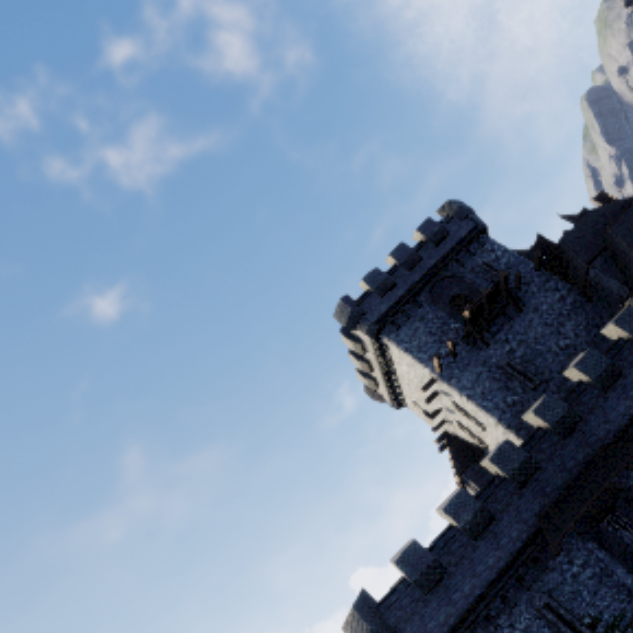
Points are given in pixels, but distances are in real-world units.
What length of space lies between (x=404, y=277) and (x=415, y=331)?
3.95 meters

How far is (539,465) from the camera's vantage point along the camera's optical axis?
30.0m

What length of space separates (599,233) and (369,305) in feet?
47.0

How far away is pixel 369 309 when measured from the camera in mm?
43593

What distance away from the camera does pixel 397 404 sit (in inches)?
1987

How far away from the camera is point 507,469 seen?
2971cm

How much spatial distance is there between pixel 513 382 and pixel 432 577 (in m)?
14.3

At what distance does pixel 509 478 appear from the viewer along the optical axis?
29.6m

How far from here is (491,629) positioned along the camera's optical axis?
89.5ft

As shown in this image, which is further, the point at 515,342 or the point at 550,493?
the point at 515,342

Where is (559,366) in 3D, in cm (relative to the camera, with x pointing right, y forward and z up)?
(1392, 3868, -289)

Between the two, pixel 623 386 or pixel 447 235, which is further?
pixel 447 235

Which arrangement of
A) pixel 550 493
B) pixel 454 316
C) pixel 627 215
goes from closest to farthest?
pixel 550 493, pixel 627 215, pixel 454 316

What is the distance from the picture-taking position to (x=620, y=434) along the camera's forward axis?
29797mm

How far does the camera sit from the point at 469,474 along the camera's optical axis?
1697 inches

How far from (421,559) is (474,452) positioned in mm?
16054

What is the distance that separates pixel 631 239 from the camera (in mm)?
35884

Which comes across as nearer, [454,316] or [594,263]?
[594,263]

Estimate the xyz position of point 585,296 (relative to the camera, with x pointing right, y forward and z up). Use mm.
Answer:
(16108, 40422, 1114)

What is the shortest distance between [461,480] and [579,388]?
43.5 feet

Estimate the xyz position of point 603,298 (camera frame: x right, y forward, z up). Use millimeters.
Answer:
(17049, 40141, 980)

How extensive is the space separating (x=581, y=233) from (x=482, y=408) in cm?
1236

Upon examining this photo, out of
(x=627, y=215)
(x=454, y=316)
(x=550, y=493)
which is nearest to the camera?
(x=550, y=493)
